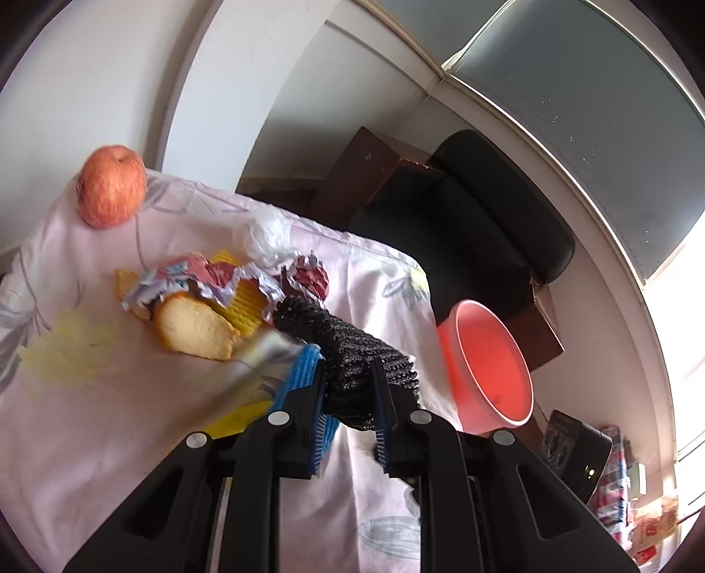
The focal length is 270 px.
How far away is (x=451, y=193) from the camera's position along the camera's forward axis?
105.5cm

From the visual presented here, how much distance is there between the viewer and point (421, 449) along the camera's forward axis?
0.068 metres

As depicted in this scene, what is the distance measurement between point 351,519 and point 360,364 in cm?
15.6

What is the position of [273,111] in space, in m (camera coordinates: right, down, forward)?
(-0.294, -0.717, 0.827)

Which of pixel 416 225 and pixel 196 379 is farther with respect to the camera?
pixel 416 225

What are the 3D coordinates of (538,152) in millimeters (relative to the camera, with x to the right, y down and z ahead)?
(894, -695, 920)

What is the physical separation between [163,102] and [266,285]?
0.671 m

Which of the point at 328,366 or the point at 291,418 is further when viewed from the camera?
the point at 328,366

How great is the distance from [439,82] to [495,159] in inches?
23.11

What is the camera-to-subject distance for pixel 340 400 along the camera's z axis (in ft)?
0.351

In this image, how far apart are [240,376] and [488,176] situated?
1.232 m

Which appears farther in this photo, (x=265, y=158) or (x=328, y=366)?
(x=265, y=158)

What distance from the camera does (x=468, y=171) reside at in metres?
1.035

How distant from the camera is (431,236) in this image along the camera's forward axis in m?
0.981

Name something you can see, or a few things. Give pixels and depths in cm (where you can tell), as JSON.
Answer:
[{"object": "black foam net sleeve", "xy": [335, 340]}, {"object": "apple", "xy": [113, 192]}, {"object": "crumpled silver-and-red wrapper", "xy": [207, 282], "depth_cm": 17.4}, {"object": "black armchair", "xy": [476, 229], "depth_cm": 103.5}, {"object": "pale flowered cloth", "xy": [110, 441]}, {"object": "white plastic wad", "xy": [267, 232], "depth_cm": 23.2}]

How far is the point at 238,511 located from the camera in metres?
0.041

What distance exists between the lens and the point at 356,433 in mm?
222

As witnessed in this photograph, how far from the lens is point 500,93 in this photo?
0.936 m
